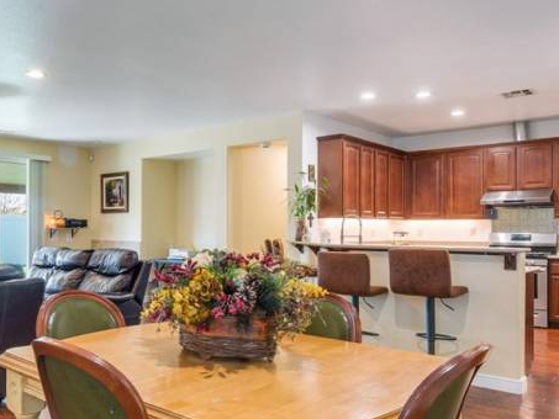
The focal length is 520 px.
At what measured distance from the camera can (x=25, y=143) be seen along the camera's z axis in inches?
287

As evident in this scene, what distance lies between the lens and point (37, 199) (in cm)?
735

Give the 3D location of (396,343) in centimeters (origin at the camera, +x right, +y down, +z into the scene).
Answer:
(96, 112, 442)

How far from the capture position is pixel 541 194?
672 centimetres

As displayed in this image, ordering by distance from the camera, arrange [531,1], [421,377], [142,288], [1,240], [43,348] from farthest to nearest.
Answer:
[1,240] > [142,288] > [531,1] > [421,377] > [43,348]

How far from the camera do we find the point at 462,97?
5.57 m

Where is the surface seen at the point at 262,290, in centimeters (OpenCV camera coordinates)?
(-6, 25, 160)

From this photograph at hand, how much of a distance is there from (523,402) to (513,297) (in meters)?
0.74

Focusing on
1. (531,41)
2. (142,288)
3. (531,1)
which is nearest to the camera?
(531,1)

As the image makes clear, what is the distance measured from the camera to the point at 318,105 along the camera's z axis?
565 cm

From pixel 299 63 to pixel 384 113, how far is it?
2241mm

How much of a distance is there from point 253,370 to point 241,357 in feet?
0.25

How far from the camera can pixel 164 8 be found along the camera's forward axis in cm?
313

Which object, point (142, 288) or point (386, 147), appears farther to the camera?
point (386, 147)

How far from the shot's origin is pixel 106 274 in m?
5.34

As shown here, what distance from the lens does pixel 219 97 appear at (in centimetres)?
524

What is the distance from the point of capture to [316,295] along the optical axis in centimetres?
179

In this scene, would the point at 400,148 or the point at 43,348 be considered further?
the point at 400,148

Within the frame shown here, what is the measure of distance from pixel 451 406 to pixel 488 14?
2866mm

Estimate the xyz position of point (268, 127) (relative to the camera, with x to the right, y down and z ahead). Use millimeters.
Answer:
(-151, -946, 6179)

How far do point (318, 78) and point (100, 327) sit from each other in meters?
3.18

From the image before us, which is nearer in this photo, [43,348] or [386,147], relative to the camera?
[43,348]

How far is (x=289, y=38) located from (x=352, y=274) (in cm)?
184
